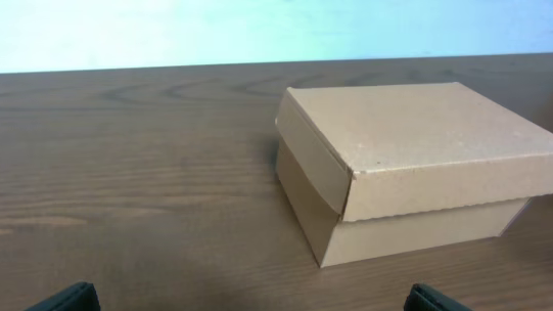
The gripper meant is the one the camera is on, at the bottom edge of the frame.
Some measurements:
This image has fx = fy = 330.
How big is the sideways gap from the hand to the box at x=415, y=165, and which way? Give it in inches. Right: 4.4 in.
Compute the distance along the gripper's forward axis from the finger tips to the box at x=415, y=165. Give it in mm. About 133 mm.
